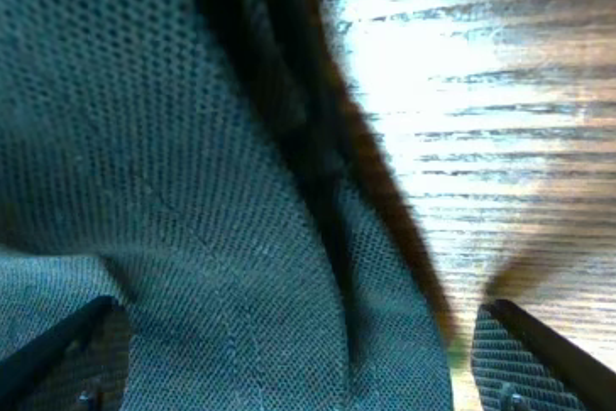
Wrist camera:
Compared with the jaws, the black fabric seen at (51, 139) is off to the left.
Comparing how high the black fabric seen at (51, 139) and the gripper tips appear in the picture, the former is higher.
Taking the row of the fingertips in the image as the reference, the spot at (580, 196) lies above it.
